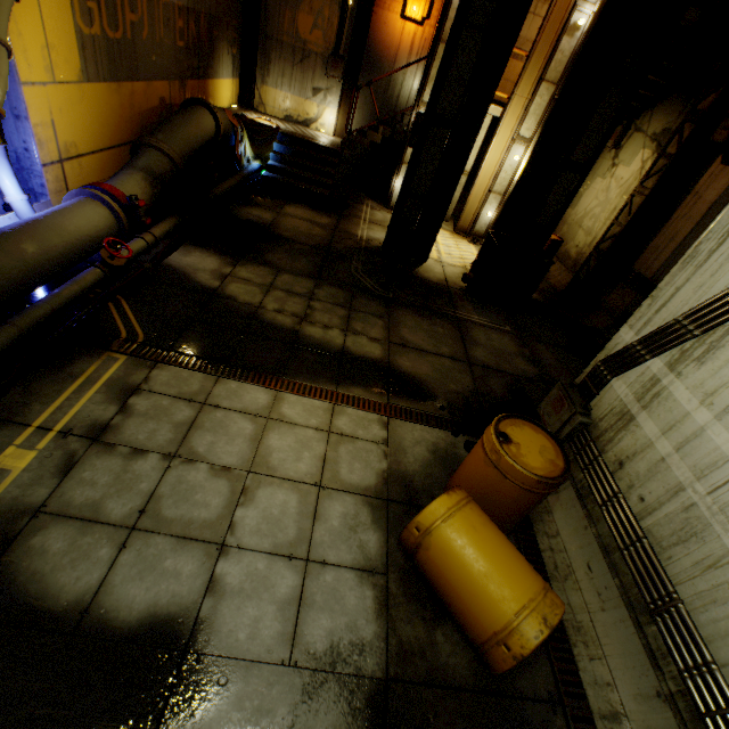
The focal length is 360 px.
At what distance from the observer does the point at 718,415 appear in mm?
2975

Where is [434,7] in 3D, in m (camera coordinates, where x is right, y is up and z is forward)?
(2.15, 10.98, 11.21)

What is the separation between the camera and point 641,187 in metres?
8.31

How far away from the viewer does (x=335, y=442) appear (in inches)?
171

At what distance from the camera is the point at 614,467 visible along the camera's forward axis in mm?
3805

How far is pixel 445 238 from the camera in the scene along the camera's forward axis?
11727mm

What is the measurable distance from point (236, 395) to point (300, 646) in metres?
2.68

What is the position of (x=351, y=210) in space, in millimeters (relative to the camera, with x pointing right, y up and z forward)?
(-405, 4777, 11281)

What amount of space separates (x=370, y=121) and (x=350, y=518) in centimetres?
1398

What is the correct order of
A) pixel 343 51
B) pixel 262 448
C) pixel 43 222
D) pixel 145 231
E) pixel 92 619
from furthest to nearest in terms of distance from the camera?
pixel 343 51 → pixel 145 231 → pixel 43 222 → pixel 262 448 → pixel 92 619

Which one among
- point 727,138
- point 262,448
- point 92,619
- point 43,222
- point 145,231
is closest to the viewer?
point 92,619

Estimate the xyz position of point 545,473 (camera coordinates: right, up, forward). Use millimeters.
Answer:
(1607, -968, 3244)

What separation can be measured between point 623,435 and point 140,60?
10.6 metres

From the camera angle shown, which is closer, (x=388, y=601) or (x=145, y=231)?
(x=388, y=601)

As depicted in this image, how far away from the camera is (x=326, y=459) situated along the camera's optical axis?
4133mm

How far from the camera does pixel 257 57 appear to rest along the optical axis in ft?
40.0

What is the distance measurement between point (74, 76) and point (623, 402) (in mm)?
9225

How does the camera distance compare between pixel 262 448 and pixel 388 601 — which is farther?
pixel 262 448

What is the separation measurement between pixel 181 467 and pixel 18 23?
6313 mm

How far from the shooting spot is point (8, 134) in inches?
215

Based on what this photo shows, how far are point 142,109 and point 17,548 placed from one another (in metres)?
8.74

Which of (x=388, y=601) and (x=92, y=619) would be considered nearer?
(x=92, y=619)

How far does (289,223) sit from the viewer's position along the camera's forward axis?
29.8 feet
